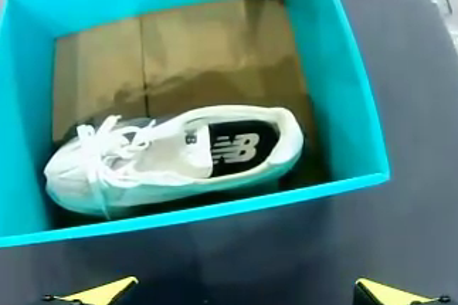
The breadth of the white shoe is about 76 millimeters.
